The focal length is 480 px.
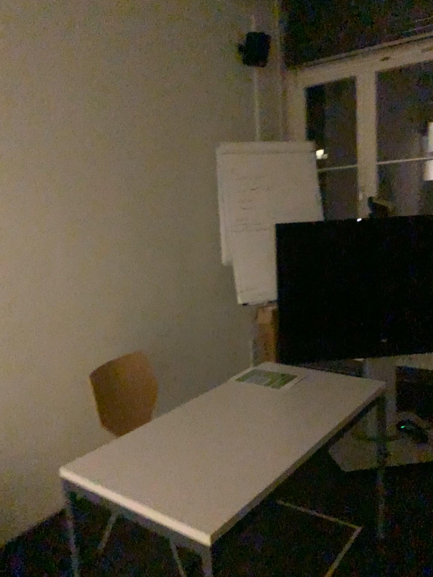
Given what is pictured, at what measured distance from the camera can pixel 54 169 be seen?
2391mm

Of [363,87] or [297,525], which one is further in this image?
[363,87]

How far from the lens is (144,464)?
1463mm

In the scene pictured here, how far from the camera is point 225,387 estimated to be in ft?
6.90

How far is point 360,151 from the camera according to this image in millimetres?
4027

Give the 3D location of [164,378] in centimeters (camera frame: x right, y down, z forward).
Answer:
(-33, 64, 318)

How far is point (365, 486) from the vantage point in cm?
251

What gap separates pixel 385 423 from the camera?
119 inches

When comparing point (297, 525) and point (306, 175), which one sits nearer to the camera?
point (297, 525)

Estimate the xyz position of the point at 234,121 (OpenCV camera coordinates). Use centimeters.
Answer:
(15, -123, 370)

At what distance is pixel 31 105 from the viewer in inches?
89.5

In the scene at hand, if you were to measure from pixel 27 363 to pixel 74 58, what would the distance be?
1.55 metres

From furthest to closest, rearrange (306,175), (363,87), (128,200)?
(363,87), (306,175), (128,200)

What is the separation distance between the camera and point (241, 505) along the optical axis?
1238 millimetres

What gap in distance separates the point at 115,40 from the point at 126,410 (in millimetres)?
1990

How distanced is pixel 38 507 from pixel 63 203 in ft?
4.97

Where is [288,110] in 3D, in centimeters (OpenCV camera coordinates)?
(65, -152, 427)

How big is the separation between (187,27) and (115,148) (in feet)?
3.66

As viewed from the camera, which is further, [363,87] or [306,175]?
[363,87]

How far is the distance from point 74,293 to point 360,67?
2987 mm

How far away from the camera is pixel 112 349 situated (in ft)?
9.06

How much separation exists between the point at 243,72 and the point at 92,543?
3319mm

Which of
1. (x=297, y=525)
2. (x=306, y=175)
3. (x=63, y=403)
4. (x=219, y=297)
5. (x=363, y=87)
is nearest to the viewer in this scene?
(x=297, y=525)
